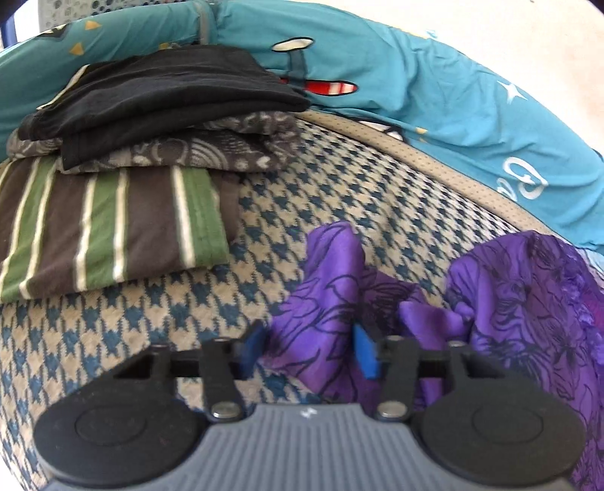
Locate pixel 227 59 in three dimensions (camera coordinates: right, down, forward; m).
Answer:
(-0.094, -0.232, 0.256)

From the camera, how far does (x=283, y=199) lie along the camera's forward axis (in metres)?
0.248

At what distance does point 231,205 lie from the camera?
21.2 centimetres

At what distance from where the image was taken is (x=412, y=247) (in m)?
0.245

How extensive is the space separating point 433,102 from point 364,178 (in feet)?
0.564

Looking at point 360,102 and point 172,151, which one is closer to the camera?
point 172,151

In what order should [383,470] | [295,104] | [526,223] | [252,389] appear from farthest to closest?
[526,223]
[295,104]
[252,389]
[383,470]

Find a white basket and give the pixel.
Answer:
[76, 11]

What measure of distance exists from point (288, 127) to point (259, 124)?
0.083 ft

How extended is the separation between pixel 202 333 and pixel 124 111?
179mm

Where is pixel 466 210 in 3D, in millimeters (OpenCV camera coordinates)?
(195, -60, 304)

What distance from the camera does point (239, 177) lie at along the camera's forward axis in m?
0.252

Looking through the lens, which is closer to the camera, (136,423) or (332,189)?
(136,423)

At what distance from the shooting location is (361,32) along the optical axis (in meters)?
0.301

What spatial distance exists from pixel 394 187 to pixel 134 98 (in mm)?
270

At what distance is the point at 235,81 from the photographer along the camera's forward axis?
211mm

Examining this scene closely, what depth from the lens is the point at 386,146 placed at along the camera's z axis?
1.110 feet

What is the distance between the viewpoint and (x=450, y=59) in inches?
10.94
